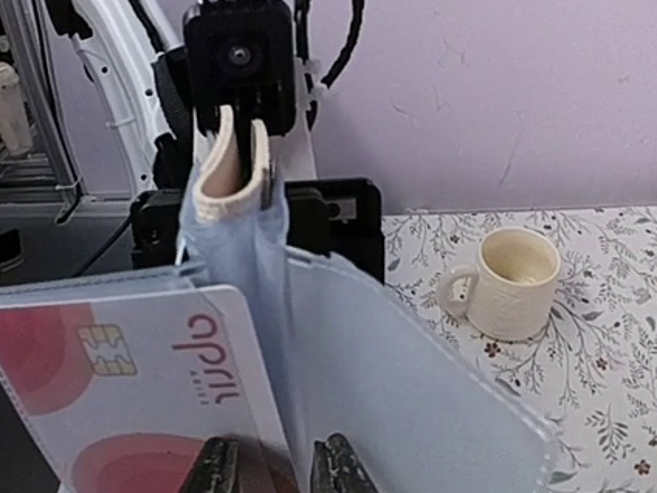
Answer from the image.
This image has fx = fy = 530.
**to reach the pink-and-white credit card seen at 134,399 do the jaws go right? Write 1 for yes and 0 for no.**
0

